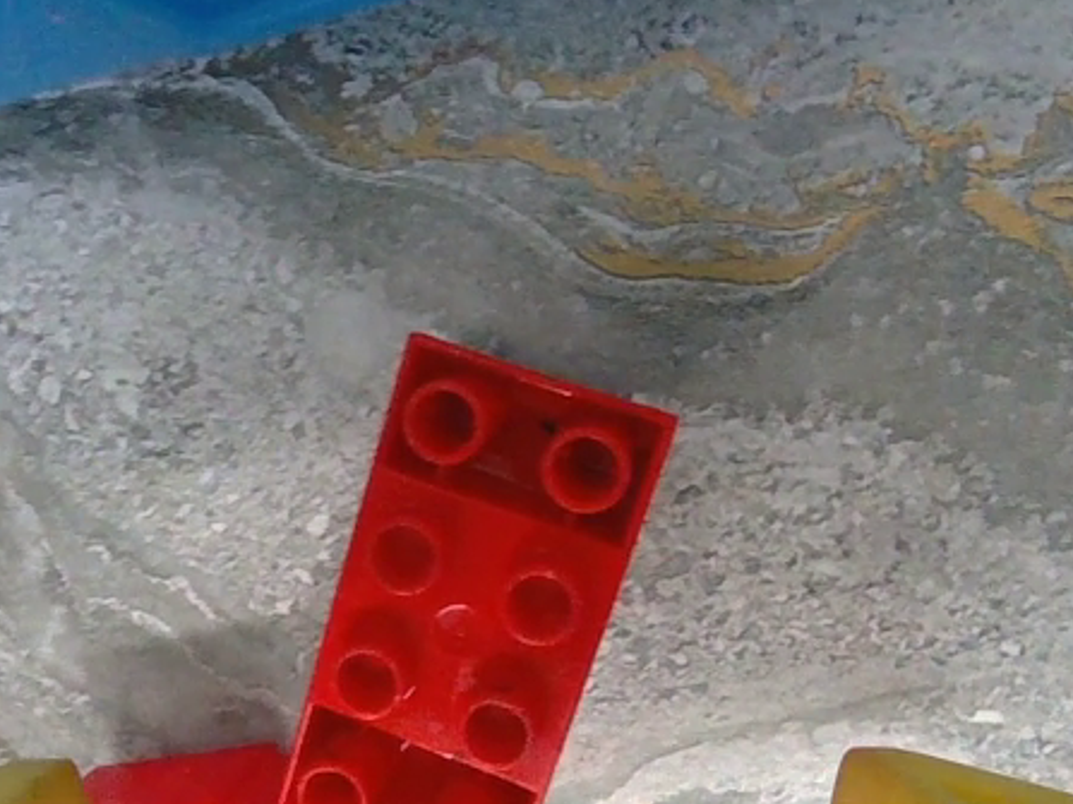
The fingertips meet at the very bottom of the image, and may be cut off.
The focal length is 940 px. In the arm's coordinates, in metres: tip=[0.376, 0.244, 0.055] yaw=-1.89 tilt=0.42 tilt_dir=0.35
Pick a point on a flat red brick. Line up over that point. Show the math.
Flat red brick: pixel (478, 610)
Spot straight below the gripper: (496, 741)
Gap right in the picture ≈ -0.003 m
Gap up in the picture ≈ 0.015 m
Picture right, in the arm's axes = (cos(yaw), sin(yaw)) = (cos(-1.89), sin(-1.89)) = (-0.314, -0.949)
Picture up, in the arm's axes = (-sin(yaw), cos(yaw)) = (0.949, -0.314)
Move = gap right × picture right + gap up × picture up = -0.003 × (-0.314, -0.949) + 0.015 × (0.949, -0.314) = (0.015, -0.002) m
New position = tip + move = (0.376, 0.244) + (0.015, -0.002) = (0.391, 0.242) m
Distance to move = √(0.015² + (-0.002)²) = 0.015 m
Lined up already (within 0.02 m)? 0.015 < 0.02, so yes
